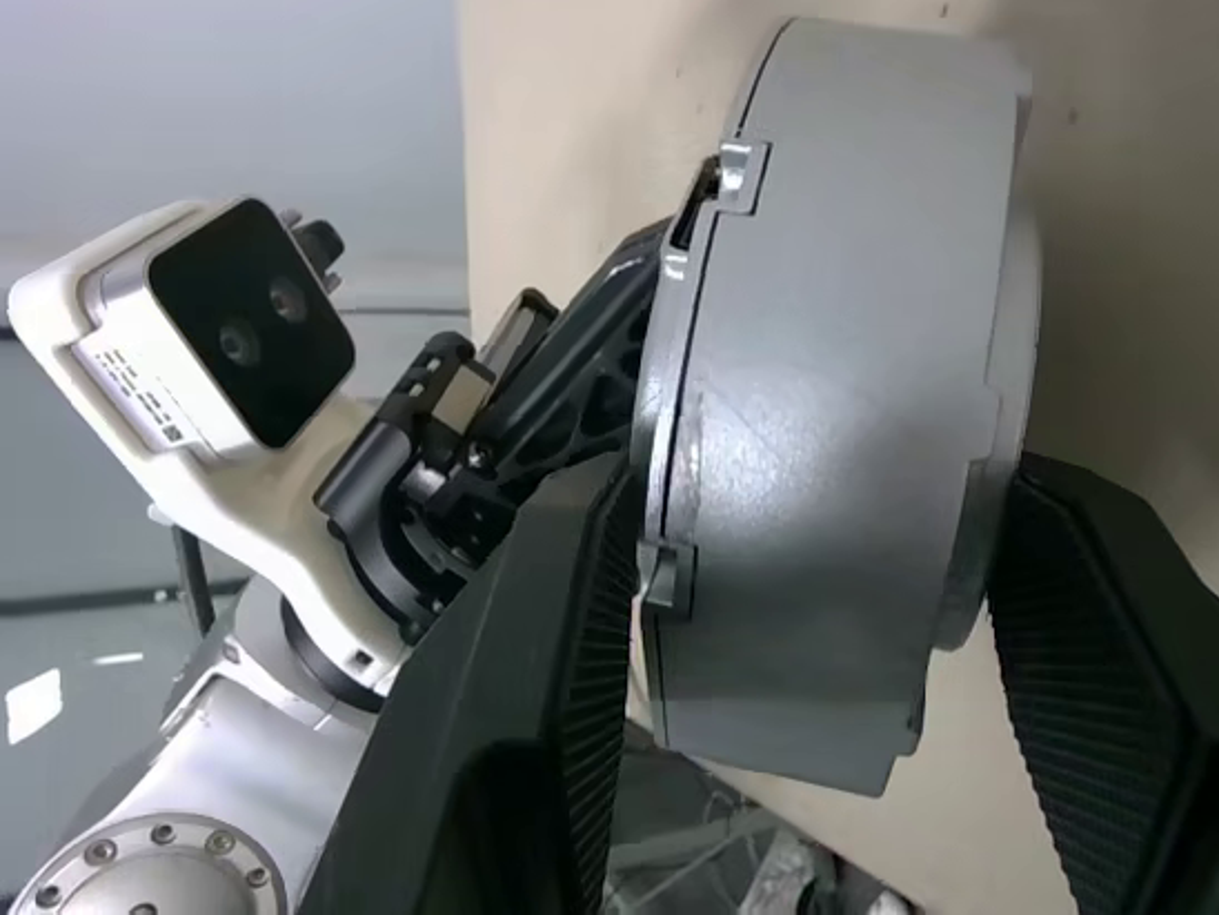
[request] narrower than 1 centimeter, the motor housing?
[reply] No
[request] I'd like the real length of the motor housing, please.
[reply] 8.4 centimeters
